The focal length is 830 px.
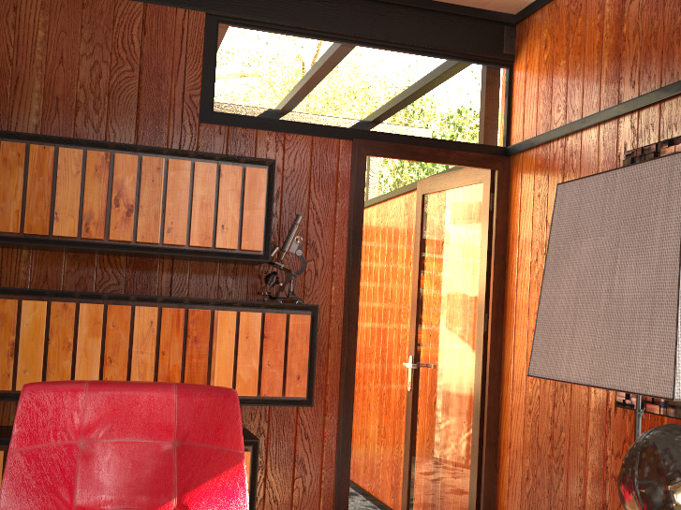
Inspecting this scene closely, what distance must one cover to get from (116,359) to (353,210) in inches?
46.5

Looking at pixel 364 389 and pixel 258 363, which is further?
pixel 364 389

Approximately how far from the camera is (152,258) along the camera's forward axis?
10.9 ft

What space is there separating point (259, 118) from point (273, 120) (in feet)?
0.19

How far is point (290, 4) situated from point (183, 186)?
101 centimetres

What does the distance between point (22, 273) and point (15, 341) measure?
38 cm

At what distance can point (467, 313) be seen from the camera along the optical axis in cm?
390

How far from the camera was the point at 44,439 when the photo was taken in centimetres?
208

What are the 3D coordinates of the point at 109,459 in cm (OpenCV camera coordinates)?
(-61, 54, 221)

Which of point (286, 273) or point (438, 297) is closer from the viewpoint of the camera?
point (286, 273)

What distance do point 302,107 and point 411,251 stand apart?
1597 mm

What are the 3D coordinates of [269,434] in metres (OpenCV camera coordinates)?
(-0.29, 0.74, 3.40)

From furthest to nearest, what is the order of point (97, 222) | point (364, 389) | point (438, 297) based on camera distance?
point (364, 389), point (438, 297), point (97, 222)

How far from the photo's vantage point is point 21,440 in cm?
202

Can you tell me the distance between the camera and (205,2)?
3424 millimetres

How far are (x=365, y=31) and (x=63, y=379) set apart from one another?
1.90 meters

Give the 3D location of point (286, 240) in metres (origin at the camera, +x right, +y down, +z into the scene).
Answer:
(-0.21, -0.05, 3.25)

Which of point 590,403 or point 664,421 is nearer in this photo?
point 664,421

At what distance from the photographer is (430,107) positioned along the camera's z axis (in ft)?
12.2

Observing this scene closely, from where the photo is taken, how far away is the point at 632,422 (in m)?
2.76

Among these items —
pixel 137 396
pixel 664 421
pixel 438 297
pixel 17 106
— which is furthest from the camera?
pixel 438 297

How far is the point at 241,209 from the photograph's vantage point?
123 inches

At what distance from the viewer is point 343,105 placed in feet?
11.8
